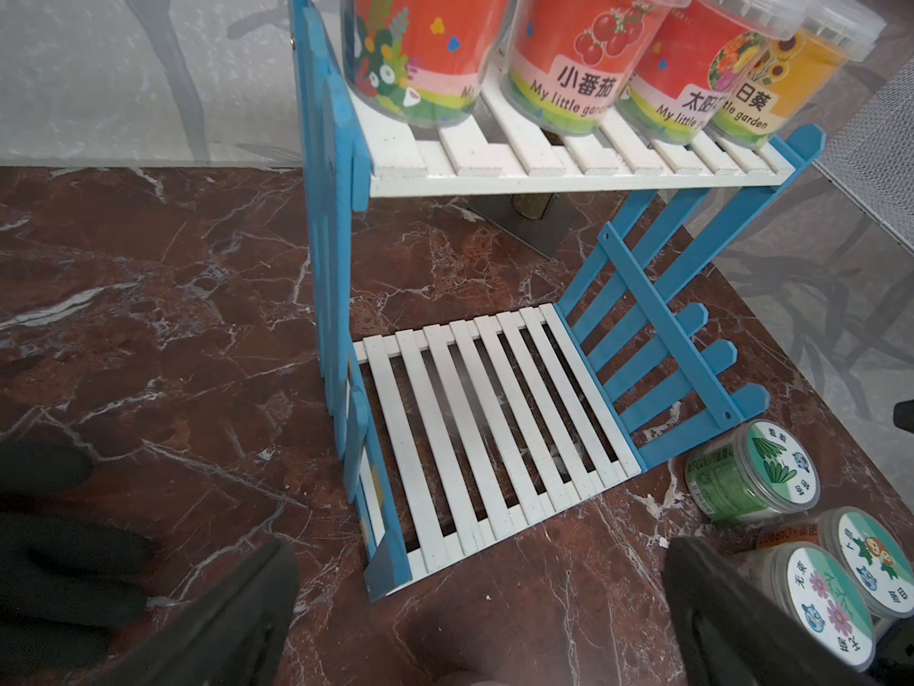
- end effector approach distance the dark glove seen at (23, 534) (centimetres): 10.3
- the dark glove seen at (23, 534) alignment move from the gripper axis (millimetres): 288 left, 123 down
